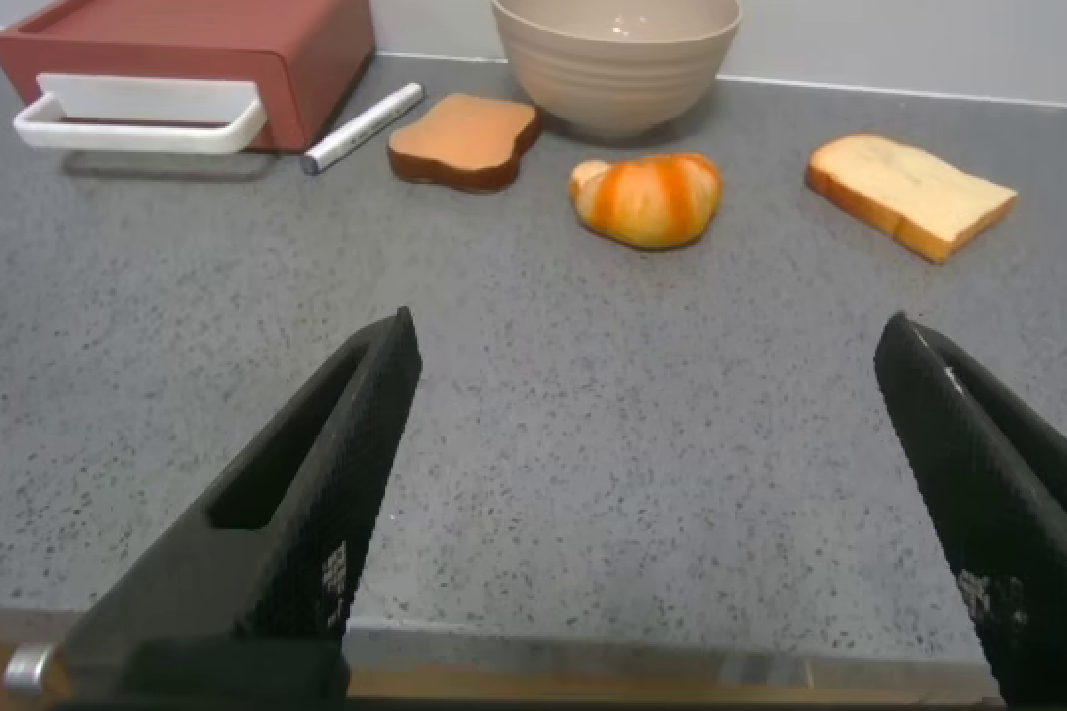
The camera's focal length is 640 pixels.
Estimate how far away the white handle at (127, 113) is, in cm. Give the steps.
Physical size ~ 15.6 cm
Edges: (25, 110), (265, 119)
Apparent size = sqrt((265 - 25)**2 + (119 - 110)**2) = 240 px
Depth = focal length * physical size / apparent size = 640 * 15.6 / 240 = 41.6 cm
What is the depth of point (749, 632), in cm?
25.3
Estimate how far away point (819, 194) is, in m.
0.491
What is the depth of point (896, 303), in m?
0.403
